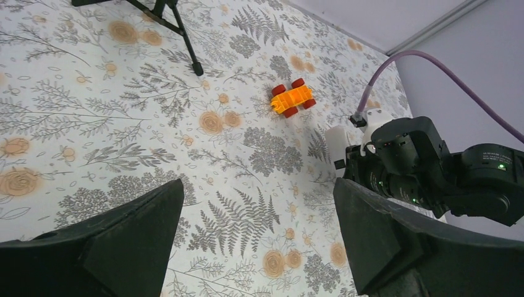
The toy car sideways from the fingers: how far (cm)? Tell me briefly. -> Best guess: 4.6 centimetres to the right.
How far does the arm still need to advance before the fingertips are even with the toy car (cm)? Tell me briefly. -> About 31.7 centimetres, forward only.
